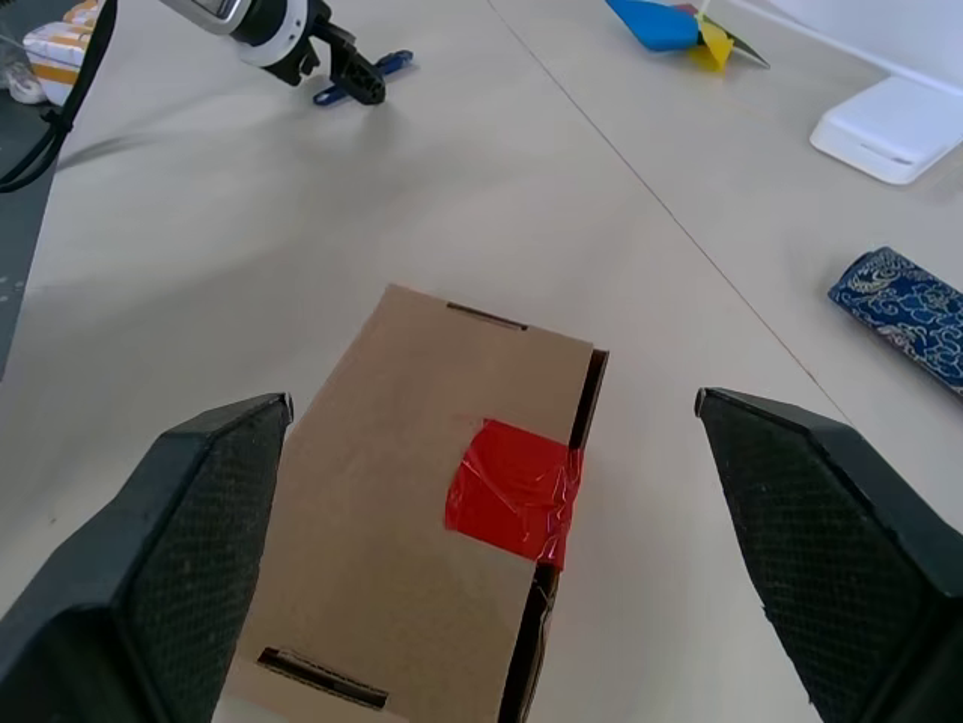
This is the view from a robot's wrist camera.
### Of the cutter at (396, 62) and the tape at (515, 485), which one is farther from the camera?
cutter

